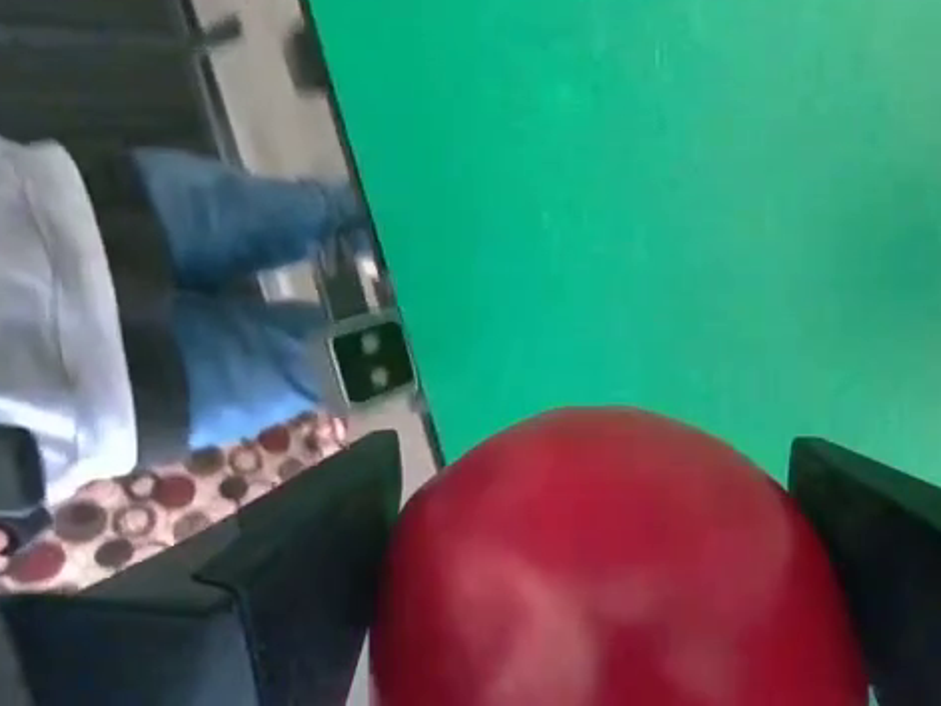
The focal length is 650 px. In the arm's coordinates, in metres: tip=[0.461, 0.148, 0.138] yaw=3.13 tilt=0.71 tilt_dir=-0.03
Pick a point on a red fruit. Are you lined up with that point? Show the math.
Red fruit: at (610, 579)
Spot straight below the gripper: (606, 461)
Offset right in the picture ≈ 0.024 m
Offset up in the picture ≈ 0.009 m (as if seen from straight overhead; perspective puts the point's pixel below the landing spot)
Picture right, in the arm's axes = (cos(yaw), sin(yaw)) = (cos(3.13), sin(3.13)) = (-1.000, 0.012)
Picture up, in the arm's axes = (-sin(yaw), cos(yaw)) = (-0.012, -1.000)
Move = offset right * picture right + offset up * picture up = 0.024 * (-1.000, 0.012) + 0.009 * (-0.012, -1.000) = (-0.024, -0.009) m
Target = tip + move = (0.461, 0.148) + (-0.024, -0.009) = (0.437, 0.139) m
Length of the move = sqrt((-0.024)^2 + (-0.009)^2) = 0.026 m
Lined up (within 0.02 m)? 0.026 >= 0.02, so no
